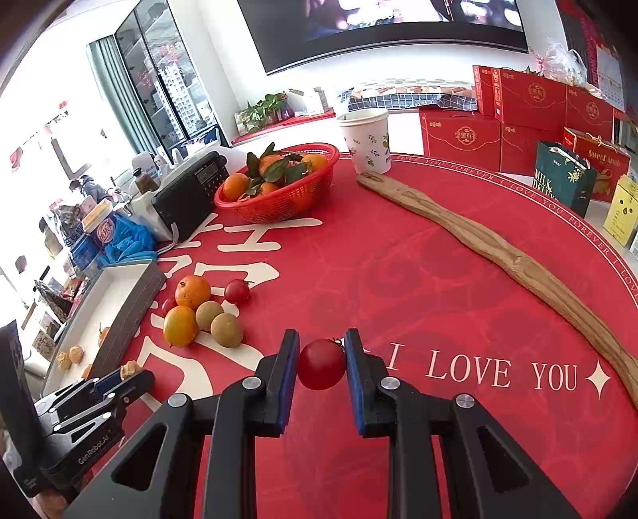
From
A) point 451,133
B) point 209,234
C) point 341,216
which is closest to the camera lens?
point 341,216

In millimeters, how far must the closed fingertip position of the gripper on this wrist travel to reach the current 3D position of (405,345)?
55

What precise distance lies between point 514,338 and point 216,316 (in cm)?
21.5

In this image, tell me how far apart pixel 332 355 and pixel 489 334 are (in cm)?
10.6

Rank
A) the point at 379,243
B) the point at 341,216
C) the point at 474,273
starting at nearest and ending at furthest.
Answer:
the point at 474,273, the point at 379,243, the point at 341,216

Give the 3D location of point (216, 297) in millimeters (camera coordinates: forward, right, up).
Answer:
(229, -104, -24)

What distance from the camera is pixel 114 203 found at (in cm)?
40.5

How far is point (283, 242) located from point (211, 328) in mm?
121

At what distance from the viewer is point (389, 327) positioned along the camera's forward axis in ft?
0.517

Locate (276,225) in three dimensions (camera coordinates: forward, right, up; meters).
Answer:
(0.286, -0.053, 0.057)

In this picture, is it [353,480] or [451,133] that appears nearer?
[353,480]

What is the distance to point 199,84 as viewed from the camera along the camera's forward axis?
137.7 centimetres

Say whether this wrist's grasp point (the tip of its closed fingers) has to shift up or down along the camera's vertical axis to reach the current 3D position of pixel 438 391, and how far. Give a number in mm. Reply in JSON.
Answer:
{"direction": "down", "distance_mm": 31}

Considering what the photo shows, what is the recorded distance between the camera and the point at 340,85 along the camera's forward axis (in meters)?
1.371

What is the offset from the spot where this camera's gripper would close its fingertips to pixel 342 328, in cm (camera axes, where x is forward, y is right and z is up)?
(3.8, 1.4, -0.2)

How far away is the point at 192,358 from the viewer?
183 millimetres

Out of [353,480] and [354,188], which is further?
[354,188]

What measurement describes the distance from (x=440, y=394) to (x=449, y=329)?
44mm

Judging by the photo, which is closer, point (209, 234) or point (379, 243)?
point (379, 243)

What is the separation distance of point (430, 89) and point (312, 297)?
1415 mm

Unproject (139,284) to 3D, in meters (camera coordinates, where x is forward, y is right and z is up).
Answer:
(0.240, -0.221, -0.013)

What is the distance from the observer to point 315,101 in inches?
54.26

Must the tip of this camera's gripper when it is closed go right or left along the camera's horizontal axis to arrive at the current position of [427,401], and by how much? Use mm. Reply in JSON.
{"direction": "right", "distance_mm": 35}

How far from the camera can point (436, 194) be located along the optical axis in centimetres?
24.6

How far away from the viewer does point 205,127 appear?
1.719 m

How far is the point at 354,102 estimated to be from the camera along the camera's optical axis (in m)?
1.149

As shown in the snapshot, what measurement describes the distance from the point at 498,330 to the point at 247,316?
193 millimetres
